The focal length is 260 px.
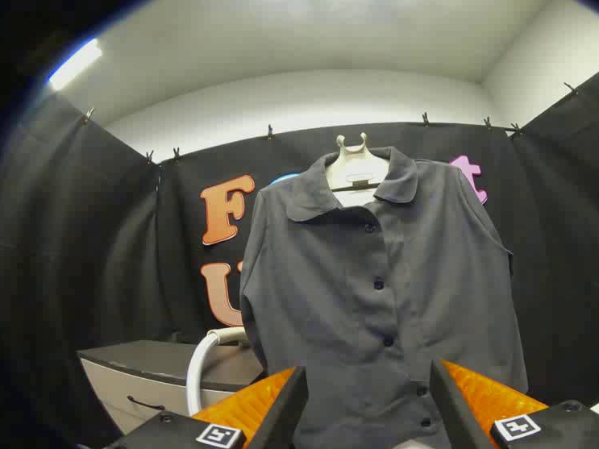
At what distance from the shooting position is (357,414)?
0.293 m

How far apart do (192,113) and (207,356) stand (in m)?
1.812

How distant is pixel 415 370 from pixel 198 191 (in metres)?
1.243

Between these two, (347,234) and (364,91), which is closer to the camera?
(347,234)

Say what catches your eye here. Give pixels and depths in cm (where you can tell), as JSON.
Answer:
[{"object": "white steamer hose", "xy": [194, 371], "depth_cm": 38.9}, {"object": "dark grey buttoned shirt", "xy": [375, 298], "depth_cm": 35.9}, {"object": "smooth plastic hanger", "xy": [353, 165]}]

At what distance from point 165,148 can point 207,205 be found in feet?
2.675

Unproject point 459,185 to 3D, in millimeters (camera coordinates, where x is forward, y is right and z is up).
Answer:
(409, 288, 91)

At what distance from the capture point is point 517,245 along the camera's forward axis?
809 mm

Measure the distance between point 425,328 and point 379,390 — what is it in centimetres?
13.6

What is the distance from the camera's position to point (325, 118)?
4.758 ft

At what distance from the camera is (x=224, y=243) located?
1129 mm

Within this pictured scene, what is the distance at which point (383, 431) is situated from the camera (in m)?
0.267

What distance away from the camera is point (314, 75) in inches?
63.89

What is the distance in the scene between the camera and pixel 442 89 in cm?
147.8

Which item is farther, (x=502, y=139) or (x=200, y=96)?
(x=200, y=96)

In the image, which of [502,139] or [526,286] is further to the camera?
[502,139]

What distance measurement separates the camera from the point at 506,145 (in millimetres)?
945

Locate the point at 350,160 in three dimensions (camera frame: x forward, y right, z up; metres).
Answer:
(0.501, 0.095, 0.148)
